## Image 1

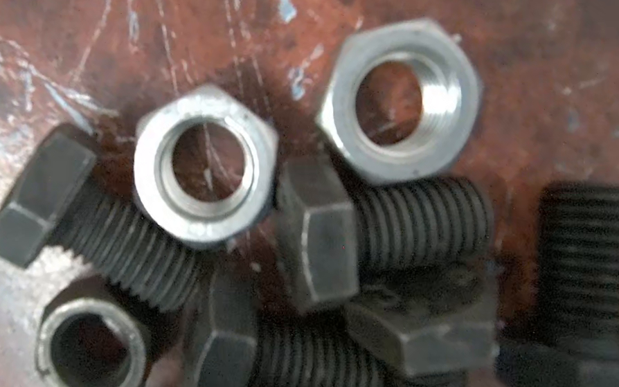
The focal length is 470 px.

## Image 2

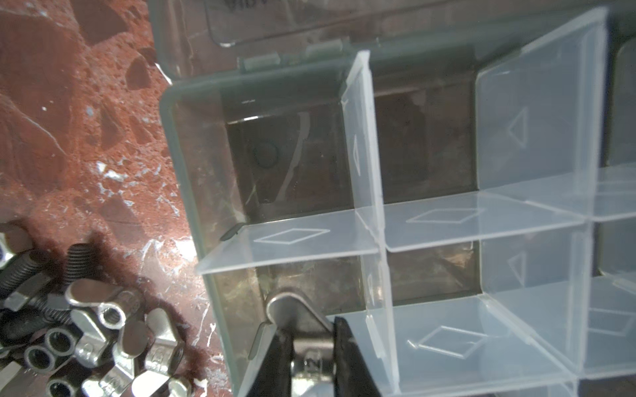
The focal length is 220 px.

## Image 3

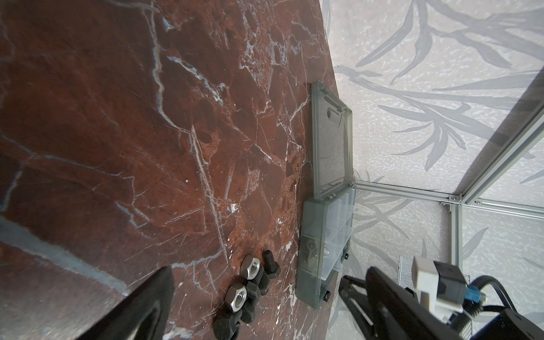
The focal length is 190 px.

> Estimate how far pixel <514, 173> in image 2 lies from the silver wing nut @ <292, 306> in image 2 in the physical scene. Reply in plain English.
Somewhere around 0.12 m.
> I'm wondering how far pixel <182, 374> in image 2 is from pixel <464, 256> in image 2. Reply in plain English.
0.21 m or so.
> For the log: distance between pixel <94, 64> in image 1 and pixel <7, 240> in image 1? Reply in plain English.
I'd say 0.04 m.
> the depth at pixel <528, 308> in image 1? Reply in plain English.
That's 0.10 m.
